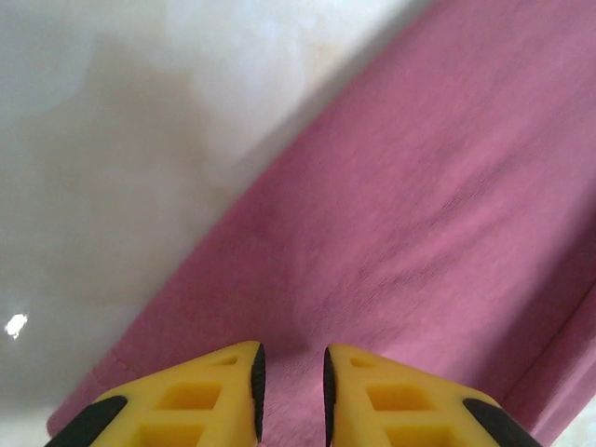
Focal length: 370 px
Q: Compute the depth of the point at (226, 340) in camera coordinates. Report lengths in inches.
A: 3.8in
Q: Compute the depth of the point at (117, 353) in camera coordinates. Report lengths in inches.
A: 3.5in
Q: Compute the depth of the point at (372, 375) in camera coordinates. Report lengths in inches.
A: 2.8in
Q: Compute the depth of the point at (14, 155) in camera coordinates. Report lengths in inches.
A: 2.9in
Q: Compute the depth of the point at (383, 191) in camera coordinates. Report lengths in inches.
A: 4.0in
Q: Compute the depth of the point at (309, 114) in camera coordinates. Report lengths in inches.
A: 3.7in
